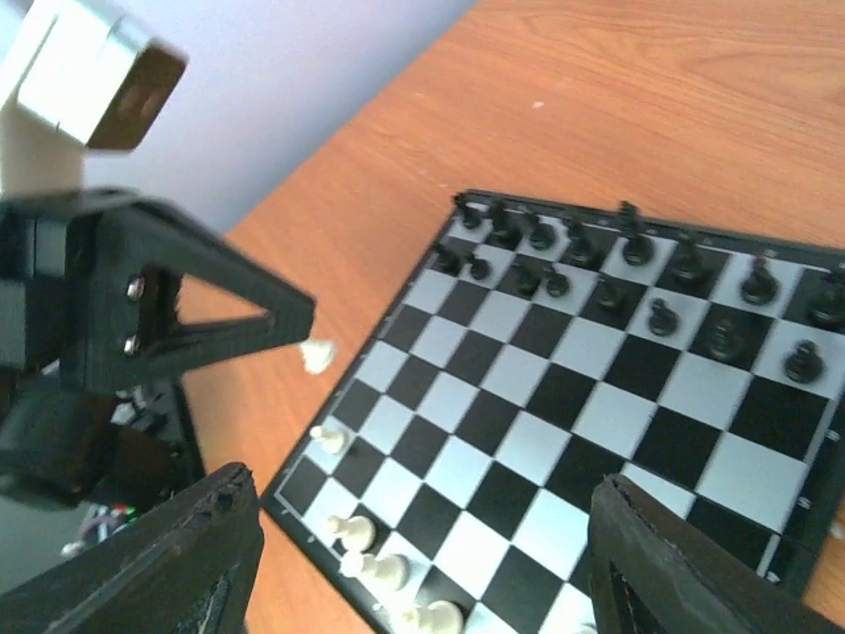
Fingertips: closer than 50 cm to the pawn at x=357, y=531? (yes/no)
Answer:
Yes.
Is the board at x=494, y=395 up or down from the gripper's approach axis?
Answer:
To aim directly at the board at x=494, y=395, the end effector must shift, in its own frame, down.
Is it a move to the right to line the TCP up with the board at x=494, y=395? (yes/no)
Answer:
Yes.
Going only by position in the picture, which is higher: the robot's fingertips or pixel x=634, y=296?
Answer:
In the picture, pixel x=634, y=296 appears higher than the robot's fingertips.
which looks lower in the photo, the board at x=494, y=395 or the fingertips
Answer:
The fingertips are lower in the photo.
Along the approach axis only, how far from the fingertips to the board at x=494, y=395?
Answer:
Measured along the approach axis, the fingertips are short of the board at x=494, y=395 by 17.8 cm.
